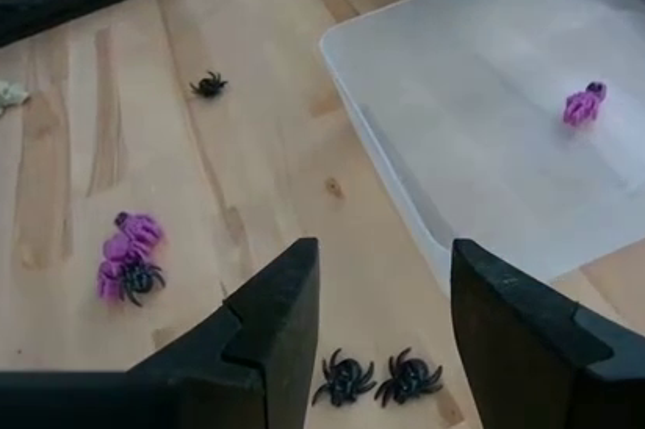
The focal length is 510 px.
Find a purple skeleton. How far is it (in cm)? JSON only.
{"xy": [584, 100], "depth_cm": 31.0}
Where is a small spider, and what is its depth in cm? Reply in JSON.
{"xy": [138, 271], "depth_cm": 29.5}
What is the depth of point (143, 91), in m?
0.43
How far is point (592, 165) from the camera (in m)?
0.29
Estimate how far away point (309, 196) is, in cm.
32.1
